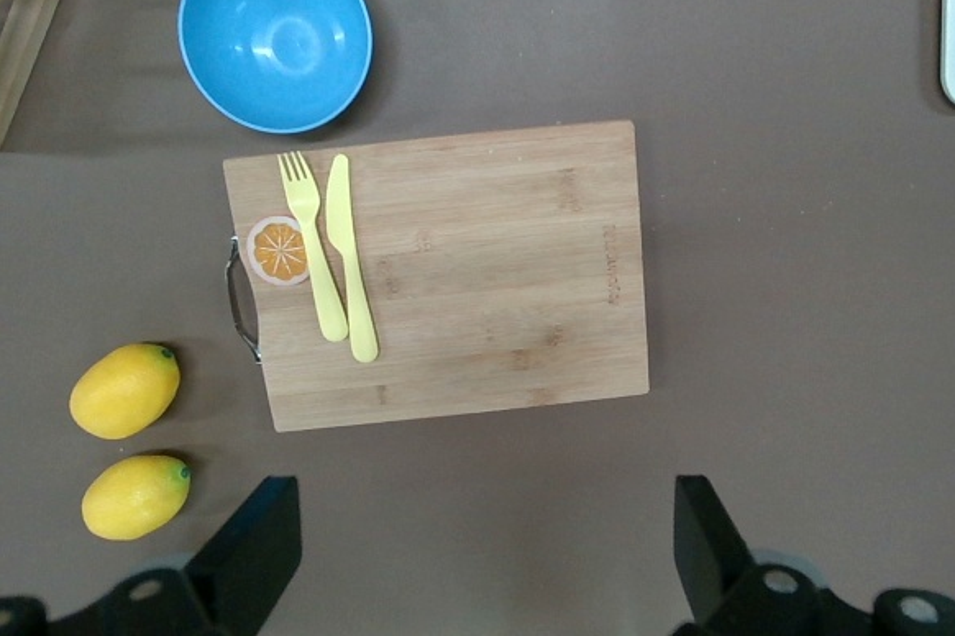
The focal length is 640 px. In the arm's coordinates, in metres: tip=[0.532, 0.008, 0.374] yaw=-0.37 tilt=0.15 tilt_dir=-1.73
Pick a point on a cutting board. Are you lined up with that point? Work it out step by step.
Cutting board: at (499, 238)
Going straight down, the gripper lands at: (500, 221)
Gap right in the picture ≈ -0.001 m
Gap up in the picture ≈ -0.014 m
Picture right, in the arm's axes = (cos(yaw), sin(yaw)) = (cos(-0.37), sin(-0.37)) = (0.932, -0.362)
Picture up, in the arm's axes = (-sin(yaw), cos(yaw)) = (0.362, 0.932)
Move = gap right * picture right + gap up * picture up = -0.001 * (0.932, -0.362) + (-0.014) * (0.362, 0.932) = (-0.006, -0.013) m
Target = tip + move = (0.532, 0.008) + (-0.006, -0.013) = (0.526, -0.005) m
Distance to move = sqrt((-0.006)^2 + (-0.013)^2) = 0.014 m
Lined up (within 0.02 m)? 0.014 < 0.02, so yes
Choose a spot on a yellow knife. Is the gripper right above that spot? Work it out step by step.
Yellow knife: at (338, 186)
Going straight down, the gripper lands at: (500, 221)
Gap right in the picture ≈ -0.128 m
Gap up in the picture ≈ 0.033 m
Picture right, in the arm's axes = (cos(yaw), sin(yaw)) = (cos(-0.37), sin(-0.37)) = (0.932, -0.362)
Picture up, in the arm's axes = (-sin(yaw), cos(yaw)) = (0.362, 0.932)
Move = gap right * picture right + gap up * picture up = -0.128 * (0.932, -0.362) + 0.033 * (0.362, 0.932) = (-0.107, 0.077) m
Target = tip + move = (0.532, 0.008) + (-0.107, 0.077) = (0.425, 0.085) m
Distance to move = sqrt((-0.107)^2 + 0.077^2) = 0.132 m
Lined up (within 0.02 m)? 0.132 >= 0.02, so no
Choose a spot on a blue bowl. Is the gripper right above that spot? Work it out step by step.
Blue bowl: at (273, 22)
Going straight down, the gripper lands at: (500, 221)
Gap right in the picture ≈ -0.167 m
Gap up in the picture ≈ 0.159 m
Picture right, in the arm's axes = (cos(yaw), sin(yaw)) = (cos(-0.37), sin(-0.37)) = (0.932, -0.362)
Picture up, in the arm's axes = (-sin(yaw), cos(yaw)) = (0.362, 0.932)
Move = gap right * picture right + gap up * picture up = -0.167 * (0.932, -0.362) + 0.159 * (0.362, 0.932) = (-0.098, 0.209) m
Target = tip + move = (0.532, 0.008) + (-0.098, 0.209) = (0.434, 0.217) m
Distance to move = sqrt((-0.098)^2 + 0.209^2) = 0.231 m
Lined up (within 0.02 m)? 0.231 >= 0.02, so no
